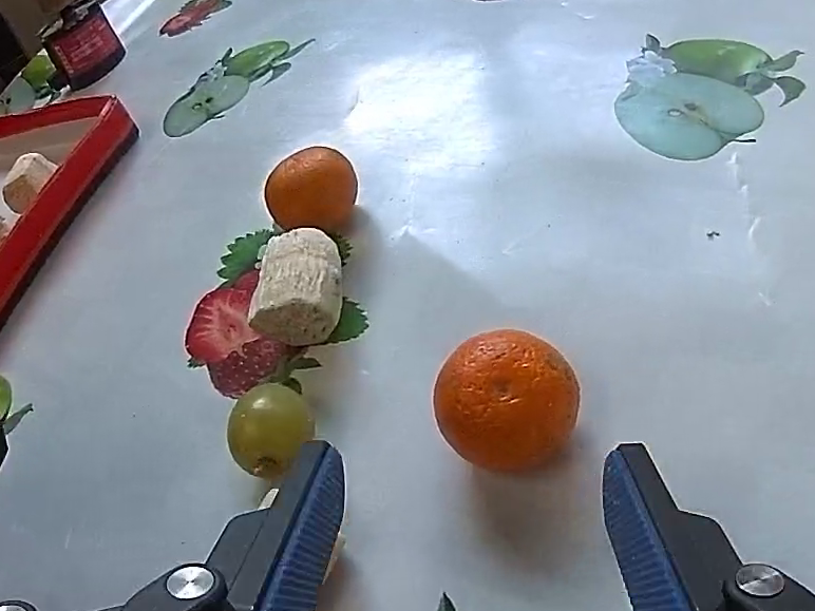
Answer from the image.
Q: If you read the image row by row starting at the bottom edge, which of the green grape @ (268, 430) or the cork block @ (297, 285) comes up first?
Options: the green grape | the cork block
A: the green grape
Q: Taking horizontal pixel position as a number rising toward the right, does the green grape @ (268, 430) score higher than the orange @ (506, 398)?
Options: yes | no
A: no
Q: A hand sweeping in sideways from the left side of the frame would come level with which one first, the orange @ (506, 398) or the green grape @ (268, 430)?
Options: the green grape | the orange
A: the green grape
